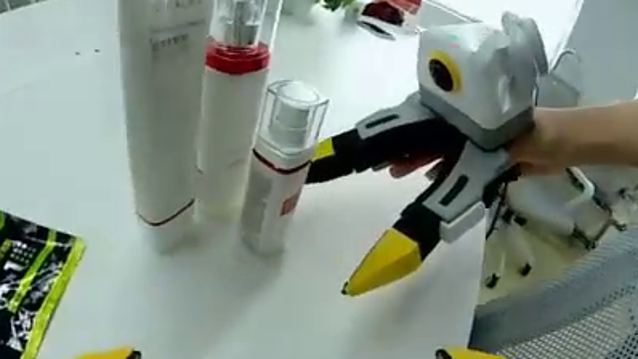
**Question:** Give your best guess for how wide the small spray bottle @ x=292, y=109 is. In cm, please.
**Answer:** Around 3 centimeters, I'd say.

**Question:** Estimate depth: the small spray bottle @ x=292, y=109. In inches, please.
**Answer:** Its depth is about 7 inches.

